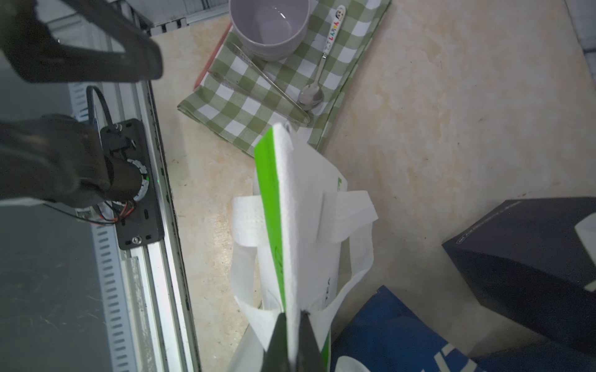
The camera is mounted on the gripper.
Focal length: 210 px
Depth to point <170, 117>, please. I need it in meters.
0.357 metres
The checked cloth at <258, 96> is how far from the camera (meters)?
0.337 metres
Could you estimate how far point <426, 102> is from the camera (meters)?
0.327 metres
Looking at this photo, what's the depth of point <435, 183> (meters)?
0.318 metres
